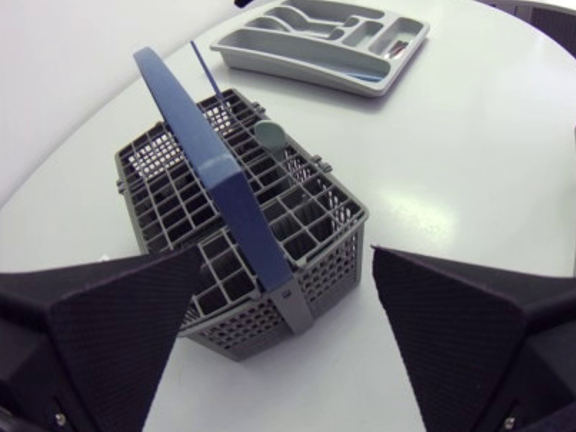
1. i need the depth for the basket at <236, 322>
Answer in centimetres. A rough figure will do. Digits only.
20
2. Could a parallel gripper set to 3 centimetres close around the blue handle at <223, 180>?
yes
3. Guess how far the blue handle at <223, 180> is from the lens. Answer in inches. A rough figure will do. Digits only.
5
